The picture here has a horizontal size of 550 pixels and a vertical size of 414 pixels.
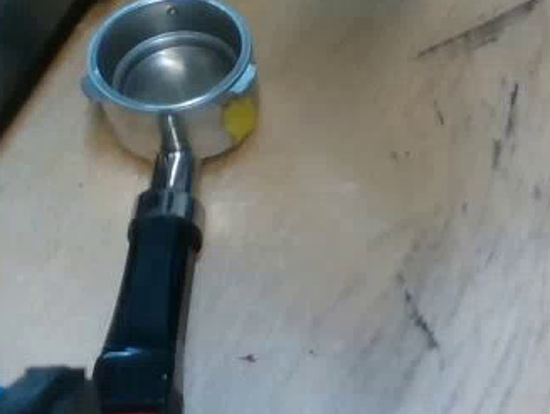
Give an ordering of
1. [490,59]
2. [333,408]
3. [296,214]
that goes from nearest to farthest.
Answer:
[333,408] < [296,214] < [490,59]

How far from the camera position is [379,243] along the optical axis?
37.3 cm

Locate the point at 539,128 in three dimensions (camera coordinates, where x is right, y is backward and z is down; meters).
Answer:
(0.104, -0.394, -0.031)

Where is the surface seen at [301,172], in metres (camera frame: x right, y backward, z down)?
(0.010, -0.391, -0.013)

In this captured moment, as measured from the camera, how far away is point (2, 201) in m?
0.391

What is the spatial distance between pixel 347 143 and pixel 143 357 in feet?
0.401

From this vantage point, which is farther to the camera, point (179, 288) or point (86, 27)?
point (86, 27)

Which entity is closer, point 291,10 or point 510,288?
point 510,288

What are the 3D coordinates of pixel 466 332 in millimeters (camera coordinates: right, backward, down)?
(67, -353, 44)

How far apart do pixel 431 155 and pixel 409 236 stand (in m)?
0.037

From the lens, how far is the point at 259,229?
0.379m

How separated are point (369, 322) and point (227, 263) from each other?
5.6cm

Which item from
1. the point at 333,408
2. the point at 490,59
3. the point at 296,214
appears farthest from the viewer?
the point at 490,59

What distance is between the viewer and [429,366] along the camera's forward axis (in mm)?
348

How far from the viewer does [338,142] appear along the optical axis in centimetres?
39.7

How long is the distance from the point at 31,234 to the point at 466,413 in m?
0.170

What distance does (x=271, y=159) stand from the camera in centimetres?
39.5

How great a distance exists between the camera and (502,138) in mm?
393

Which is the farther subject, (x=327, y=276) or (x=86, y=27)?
(x=86, y=27)

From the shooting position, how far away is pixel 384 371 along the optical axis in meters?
0.348

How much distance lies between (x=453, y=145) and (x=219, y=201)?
0.093m

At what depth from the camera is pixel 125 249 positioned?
0.378 m

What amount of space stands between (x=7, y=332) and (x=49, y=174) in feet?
0.212
